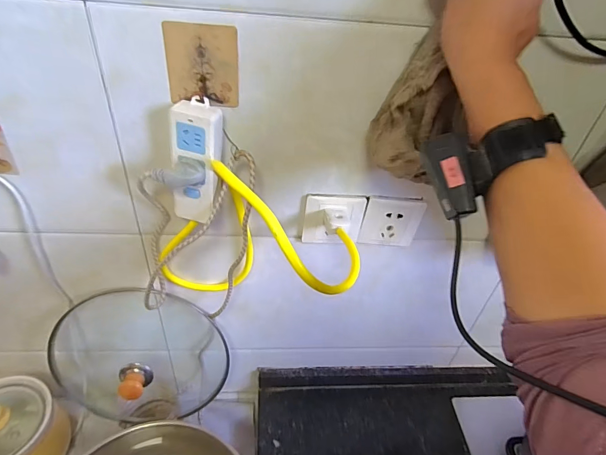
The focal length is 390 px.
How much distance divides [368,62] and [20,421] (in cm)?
86.3

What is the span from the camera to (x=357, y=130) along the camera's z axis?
0.480 m

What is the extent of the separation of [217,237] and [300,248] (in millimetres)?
134

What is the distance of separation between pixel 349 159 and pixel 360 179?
0.035 metres

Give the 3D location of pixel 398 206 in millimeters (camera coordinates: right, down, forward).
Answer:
(137, -30, 555)

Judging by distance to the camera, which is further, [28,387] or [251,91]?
[28,387]

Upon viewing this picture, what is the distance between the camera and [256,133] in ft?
1.571

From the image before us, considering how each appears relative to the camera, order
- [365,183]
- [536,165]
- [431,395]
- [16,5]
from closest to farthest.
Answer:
1. [536,165]
2. [16,5]
3. [365,183]
4. [431,395]

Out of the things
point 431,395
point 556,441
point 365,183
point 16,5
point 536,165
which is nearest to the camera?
point 556,441

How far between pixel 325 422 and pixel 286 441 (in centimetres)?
8.9

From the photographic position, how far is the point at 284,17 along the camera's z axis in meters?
0.397

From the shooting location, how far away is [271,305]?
0.700 meters

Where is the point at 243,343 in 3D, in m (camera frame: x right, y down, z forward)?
(-0.115, 0.225, 0.744)

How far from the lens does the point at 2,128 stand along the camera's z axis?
45.5cm

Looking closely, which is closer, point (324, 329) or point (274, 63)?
point (274, 63)

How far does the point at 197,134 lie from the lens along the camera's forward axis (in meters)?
0.433

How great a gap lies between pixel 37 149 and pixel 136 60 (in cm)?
17.8

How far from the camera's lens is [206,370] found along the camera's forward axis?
0.778 meters

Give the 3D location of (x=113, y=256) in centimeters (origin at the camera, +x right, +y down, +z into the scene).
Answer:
(-29.2, 4.5, 59.2)

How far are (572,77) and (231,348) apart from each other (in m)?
0.671

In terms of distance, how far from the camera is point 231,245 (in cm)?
58.2

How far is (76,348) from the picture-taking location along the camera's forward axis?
2.232 feet

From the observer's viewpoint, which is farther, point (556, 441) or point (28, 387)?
point (28, 387)
